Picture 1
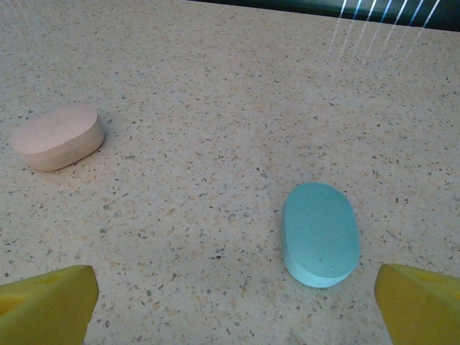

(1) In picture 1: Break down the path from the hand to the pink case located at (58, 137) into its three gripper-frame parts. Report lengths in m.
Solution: 0.119 m to the left; 0.011 m up; 0.113 m forward.
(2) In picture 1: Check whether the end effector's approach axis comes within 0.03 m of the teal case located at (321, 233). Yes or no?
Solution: No.
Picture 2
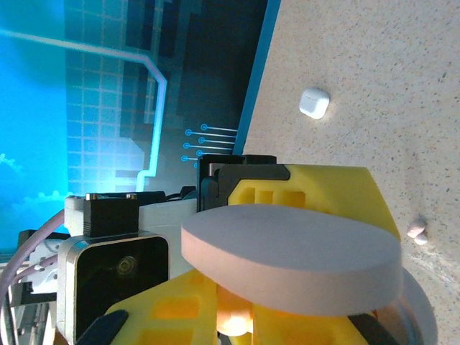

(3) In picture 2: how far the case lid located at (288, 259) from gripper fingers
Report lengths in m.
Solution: 0.046 m.
